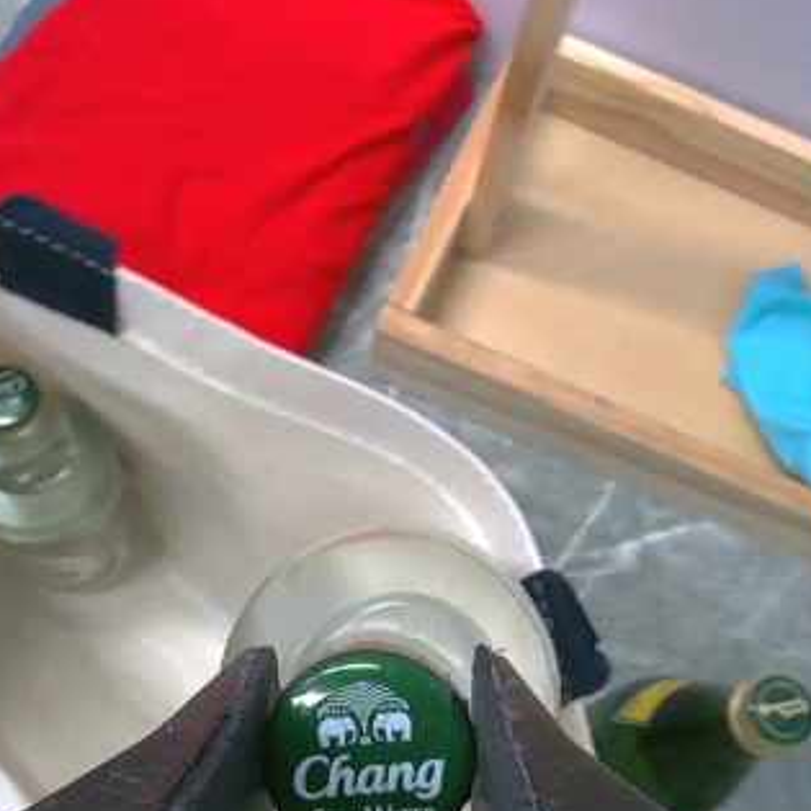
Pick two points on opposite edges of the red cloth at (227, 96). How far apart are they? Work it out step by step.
True size: about 21.6 cm
Edge pixels: (51, 13), (402, 180)
Size in the image = sqrt((402 - 51)^2 + (180 - 13)^2) = 389 px
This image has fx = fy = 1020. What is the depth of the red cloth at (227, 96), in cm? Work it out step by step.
Depth = focal length * true size / size in the image = 1020 * 21.6 / 389 = 56.6 cm
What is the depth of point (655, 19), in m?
0.58
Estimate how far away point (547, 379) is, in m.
0.53
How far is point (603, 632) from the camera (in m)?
0.55
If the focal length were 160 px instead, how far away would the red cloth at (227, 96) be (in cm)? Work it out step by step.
Depth = focal length * true size / size in the image = 160 * 21.6 / 389 = 8.9 cm
